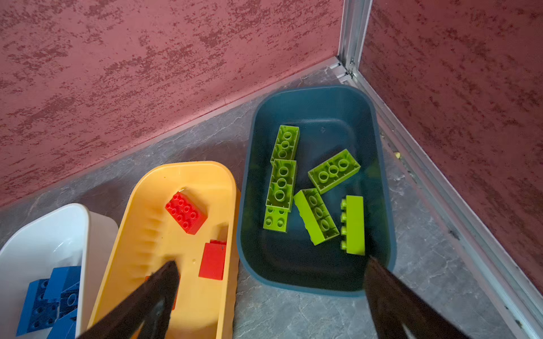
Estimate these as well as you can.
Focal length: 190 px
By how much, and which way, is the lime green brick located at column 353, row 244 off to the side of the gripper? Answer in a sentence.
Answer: The lateral move that lines the hand up with the lime green brick located at column 353, row 244 is 99 millimetres to the right.
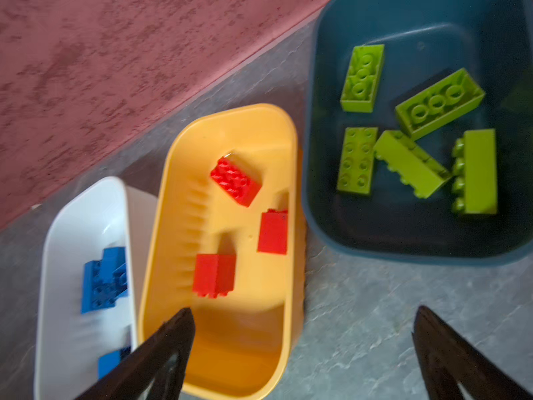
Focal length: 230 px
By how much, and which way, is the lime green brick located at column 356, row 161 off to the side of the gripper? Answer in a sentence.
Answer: The lateral move that lines the hand up with the lime green brick located at column 356, row 161 is 58 millimetres to the right.
